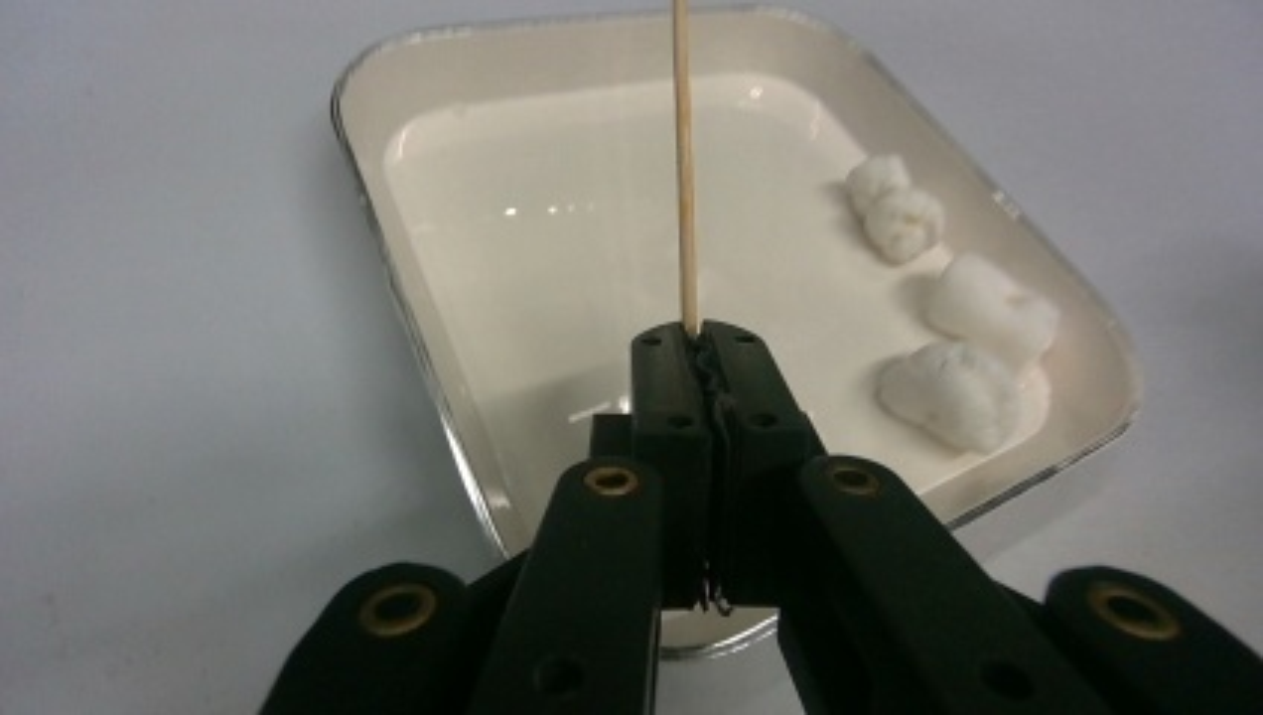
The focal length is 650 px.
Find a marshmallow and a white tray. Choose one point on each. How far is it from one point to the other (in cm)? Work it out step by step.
Marshmallow: pixel (945, 388), depth ≈ 13.6 cm
White tray: pixel (501, 120), depth ≈ 17.0 cm
Difference in the image plane ≈ 12.2 cm
Depth difference = 17.0 - 13.6 = 3.4 cm
Distance = √(difference in the image plane² + depth difference²) = √(12.2² + 3.4²) = 12.7 cm
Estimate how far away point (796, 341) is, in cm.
15.0
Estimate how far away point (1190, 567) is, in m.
0.14
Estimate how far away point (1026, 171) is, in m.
0.21
